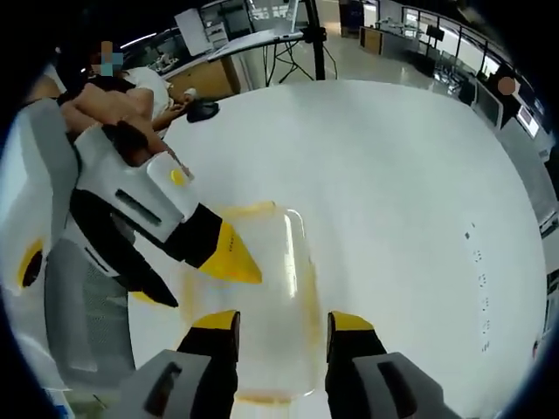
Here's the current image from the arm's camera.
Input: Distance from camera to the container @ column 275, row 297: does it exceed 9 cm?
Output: yes
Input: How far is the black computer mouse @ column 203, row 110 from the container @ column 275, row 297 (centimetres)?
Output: 46.5 cm
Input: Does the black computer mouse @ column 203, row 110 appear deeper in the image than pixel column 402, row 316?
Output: yes
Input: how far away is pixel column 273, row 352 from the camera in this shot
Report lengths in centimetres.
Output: 17.2 cm
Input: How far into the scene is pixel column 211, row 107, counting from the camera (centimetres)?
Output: 38.2 cm
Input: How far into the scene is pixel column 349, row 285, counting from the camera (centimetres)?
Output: 18.9 cm
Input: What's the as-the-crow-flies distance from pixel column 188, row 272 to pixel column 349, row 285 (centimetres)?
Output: 20.9 cm
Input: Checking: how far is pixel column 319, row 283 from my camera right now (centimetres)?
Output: 19.7 cm
